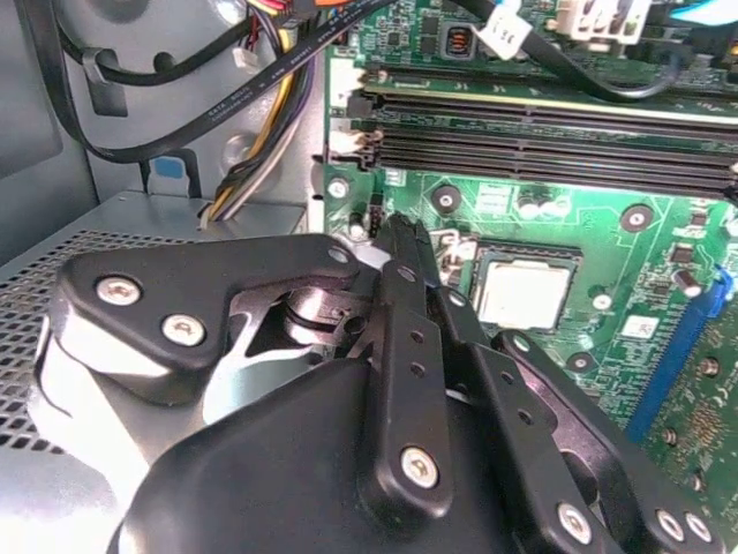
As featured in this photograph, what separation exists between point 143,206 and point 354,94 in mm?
107

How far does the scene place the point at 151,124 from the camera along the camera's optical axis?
19.2cm

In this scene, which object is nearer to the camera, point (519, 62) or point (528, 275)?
point (519, 62)

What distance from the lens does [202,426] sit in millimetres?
70

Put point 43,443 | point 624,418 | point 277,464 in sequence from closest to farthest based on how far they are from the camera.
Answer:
1. point 277,464
2. point 43,443
3. point 624,418

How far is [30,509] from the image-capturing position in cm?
8.1

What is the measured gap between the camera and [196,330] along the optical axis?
0.071 metres

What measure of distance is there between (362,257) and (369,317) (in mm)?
27

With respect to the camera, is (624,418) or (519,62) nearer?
(519,62)

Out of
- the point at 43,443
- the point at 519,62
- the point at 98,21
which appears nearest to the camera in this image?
the point at 43,443

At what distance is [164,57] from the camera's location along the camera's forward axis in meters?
0.177

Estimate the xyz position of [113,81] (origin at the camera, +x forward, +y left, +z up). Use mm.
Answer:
(180, 101, 77)

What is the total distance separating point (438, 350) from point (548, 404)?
3.5 centimetres

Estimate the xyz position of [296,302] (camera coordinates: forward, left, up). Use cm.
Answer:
(11.2, 1.7, -0.7)

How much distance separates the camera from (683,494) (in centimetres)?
8.9

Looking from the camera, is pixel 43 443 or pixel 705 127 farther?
pixel 705 127

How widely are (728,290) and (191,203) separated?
22.1 centimetres

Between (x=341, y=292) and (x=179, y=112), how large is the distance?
12.7 cm

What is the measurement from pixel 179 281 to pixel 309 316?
0.133 ft

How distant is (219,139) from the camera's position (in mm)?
193

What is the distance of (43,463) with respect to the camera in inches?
3.49

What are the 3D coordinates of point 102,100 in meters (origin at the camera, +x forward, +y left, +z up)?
(0.188, 0.111, 0.072)

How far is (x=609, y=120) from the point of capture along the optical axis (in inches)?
6.24
